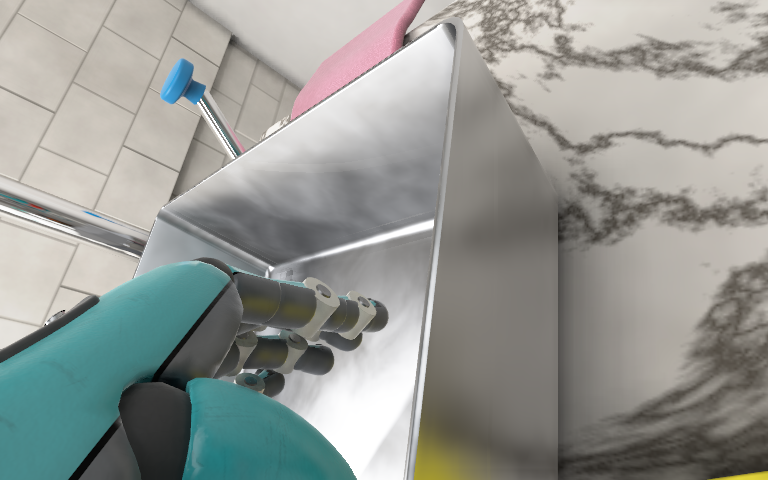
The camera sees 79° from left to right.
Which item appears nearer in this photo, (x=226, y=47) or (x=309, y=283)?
(x=309, y=283)

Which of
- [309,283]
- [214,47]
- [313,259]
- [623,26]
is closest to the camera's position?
[309,283]

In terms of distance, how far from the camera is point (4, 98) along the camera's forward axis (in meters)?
0.818

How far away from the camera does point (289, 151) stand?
1.072 ft

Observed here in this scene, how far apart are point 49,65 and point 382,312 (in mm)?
1036

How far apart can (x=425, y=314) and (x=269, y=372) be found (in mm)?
52

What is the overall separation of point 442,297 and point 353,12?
3.477 ft

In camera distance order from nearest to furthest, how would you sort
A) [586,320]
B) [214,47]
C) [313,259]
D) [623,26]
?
[586,320], [623,26], [313,259], [214,47]

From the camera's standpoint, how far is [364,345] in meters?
0.359

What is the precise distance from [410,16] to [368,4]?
1.975 ft

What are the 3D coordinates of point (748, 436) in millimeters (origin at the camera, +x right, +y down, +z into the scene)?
(143, 77, 183)

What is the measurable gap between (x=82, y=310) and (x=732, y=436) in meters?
0.229

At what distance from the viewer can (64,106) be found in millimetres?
881

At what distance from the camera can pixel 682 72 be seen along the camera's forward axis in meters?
0.261

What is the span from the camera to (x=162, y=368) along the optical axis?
5.8cm

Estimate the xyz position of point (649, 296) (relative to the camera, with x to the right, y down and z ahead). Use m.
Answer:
(0.130, 0.028, 0.229)

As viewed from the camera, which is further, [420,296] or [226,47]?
[226,47]

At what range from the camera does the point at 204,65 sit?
1103mm

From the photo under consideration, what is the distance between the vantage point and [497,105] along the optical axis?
0.222m

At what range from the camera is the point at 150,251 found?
45.2 cm

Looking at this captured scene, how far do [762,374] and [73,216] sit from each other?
52.4 cm

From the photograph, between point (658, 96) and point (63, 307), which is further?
point (63, 307)

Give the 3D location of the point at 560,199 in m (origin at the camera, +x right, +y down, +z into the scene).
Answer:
(0.109, -0.025, 0.287)
